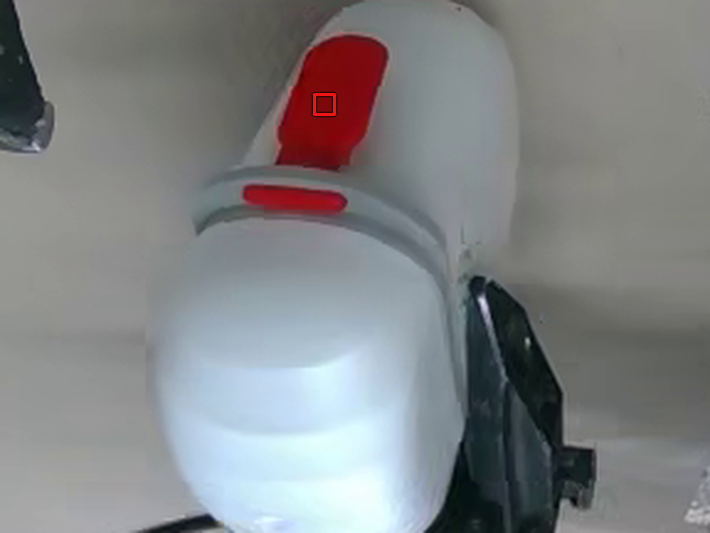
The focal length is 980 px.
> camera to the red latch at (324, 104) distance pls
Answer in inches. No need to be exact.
6 inches.
